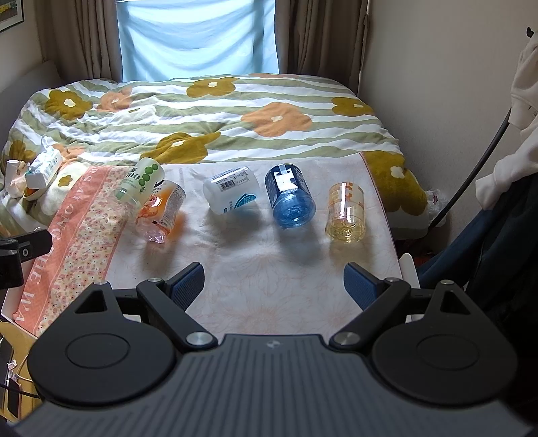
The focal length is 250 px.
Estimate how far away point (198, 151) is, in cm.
81.3
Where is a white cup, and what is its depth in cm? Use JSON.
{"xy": [232, 195], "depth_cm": 37.4}
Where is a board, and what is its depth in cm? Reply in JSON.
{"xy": [269, 269], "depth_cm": 34.4}
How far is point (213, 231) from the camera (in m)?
0.382
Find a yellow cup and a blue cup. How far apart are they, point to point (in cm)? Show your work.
Yellow cup: at (346, 211), depth ≈ 34.9 cm
Blue cup: at (290, 199), depth ≈ 36.0 cm
Gap across the image ≈ 8.2 cm
Depth gap = 36.0 − 34.9 = 1.1 cm
Straight-line distance = √(gap across the image² + depth gap²) = √(8.2² + 1.1²) = 8.3 cm
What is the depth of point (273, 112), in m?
1.011
